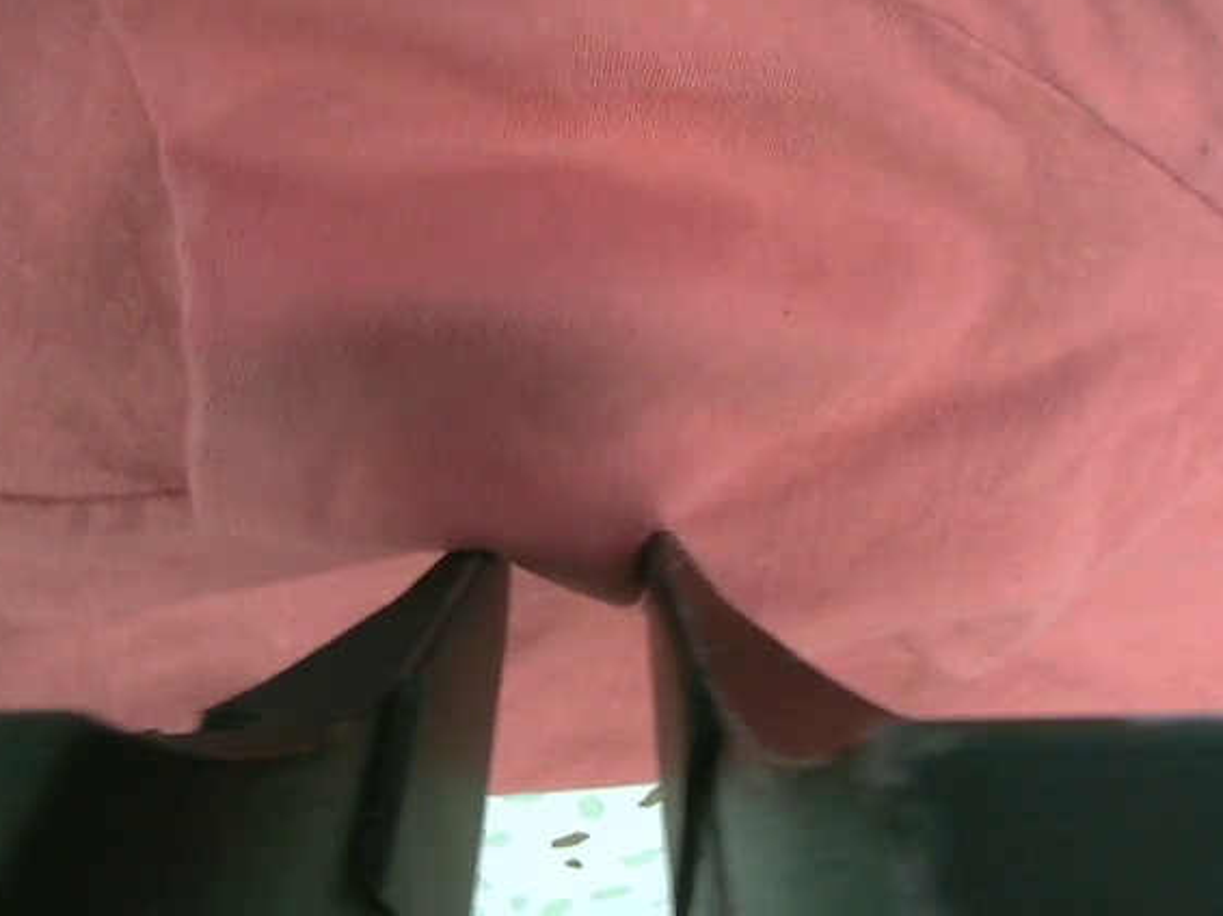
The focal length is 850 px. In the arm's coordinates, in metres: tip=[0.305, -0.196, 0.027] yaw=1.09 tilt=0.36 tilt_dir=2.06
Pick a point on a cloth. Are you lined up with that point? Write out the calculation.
Cloth: at (830, 230)
Spot straight below the gripper: (574, 543)
Gap right in the picture ≈ 0.043 m
Gap up in the picture ≈ 0.053 m
Picture right, in the arm's axes = (cos(yaw), sin(yaw)) = (cos(1.09), sin(1.09)) = (0.462, 0.887)
Picture up, in the arm's axes = (-sin(yaw), cos(yaw)) = (-0.887, 0.462)
Move = gap right × picture right + gap up × picture up = 0.043 × (0.462, 0.887) + 0.053 × (-0.887, 0.462) = (-0.027, 0.063) m
Target = tip + move = (0.305, -0.196) + (-0.027, 0.063) = (0.278, -0.133) m
Distance to move = √((-0.027)² + 0.063²) = 0.069 m
Lined up (within 0.02 m)? 0.069 ≥ 0.02, so no
